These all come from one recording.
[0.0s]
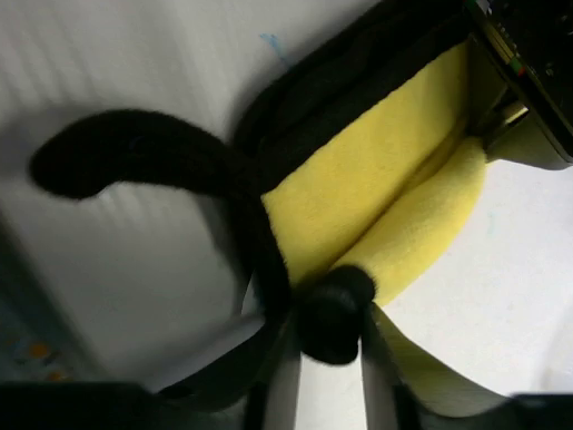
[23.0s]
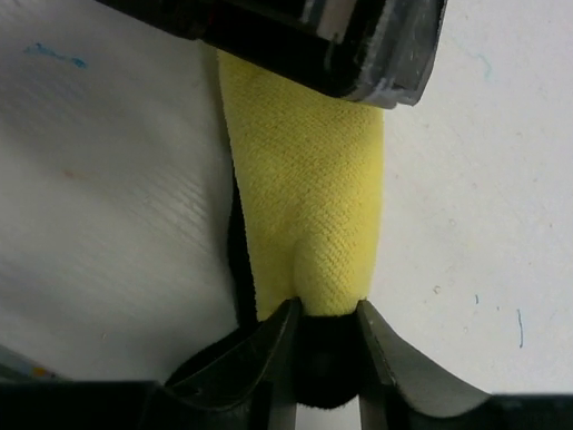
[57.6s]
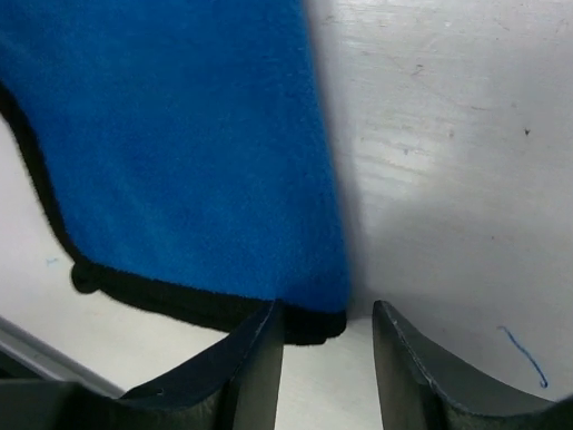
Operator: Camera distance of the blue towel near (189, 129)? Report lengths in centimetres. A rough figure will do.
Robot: 16 cm
